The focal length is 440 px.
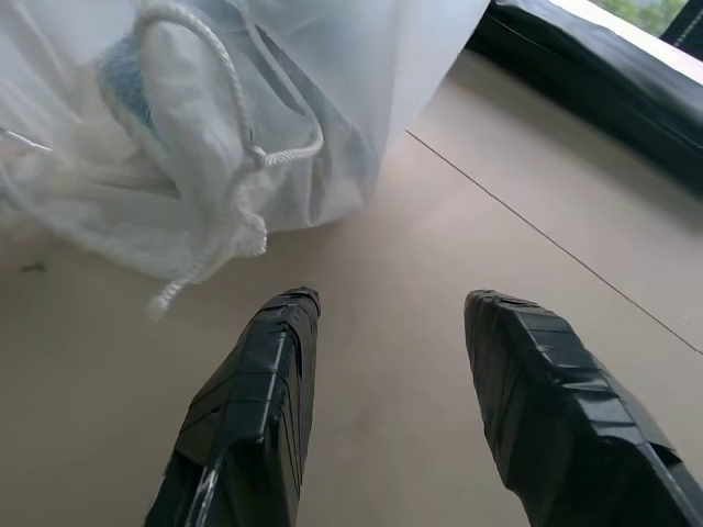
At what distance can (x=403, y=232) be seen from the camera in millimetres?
221

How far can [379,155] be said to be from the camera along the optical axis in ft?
0.600

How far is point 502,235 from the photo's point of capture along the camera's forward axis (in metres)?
0.236

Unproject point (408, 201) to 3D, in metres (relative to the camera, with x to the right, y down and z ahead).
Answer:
(0.034, -0.034, 0.238)

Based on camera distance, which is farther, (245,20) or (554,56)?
(554,56)

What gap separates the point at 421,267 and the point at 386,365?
6.6cm

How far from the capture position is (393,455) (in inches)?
4.84

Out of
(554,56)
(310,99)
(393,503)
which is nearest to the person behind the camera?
(393,503)

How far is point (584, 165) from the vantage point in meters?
0.299

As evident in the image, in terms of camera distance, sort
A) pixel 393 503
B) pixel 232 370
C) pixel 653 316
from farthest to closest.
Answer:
pixel 653 316, pixel 393 503, pixel 232 370

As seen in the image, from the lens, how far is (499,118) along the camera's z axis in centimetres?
31.6

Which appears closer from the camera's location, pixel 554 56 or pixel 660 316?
pixel 660 316

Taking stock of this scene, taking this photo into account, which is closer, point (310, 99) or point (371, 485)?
point (371, 485)

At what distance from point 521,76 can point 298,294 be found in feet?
1.152

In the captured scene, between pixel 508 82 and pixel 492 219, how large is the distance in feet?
0.554

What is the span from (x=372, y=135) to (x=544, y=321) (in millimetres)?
121

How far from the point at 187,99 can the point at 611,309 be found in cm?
21.6

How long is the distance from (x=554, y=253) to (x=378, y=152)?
122 millimetres

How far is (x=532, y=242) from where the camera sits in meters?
0.238

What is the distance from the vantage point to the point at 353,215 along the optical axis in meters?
0.221

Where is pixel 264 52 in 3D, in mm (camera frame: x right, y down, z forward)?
(-28, -74, 151)

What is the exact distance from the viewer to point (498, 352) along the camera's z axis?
0.078 m

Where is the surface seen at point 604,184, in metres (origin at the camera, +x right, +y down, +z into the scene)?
(0.174, -0.053, 0.290)
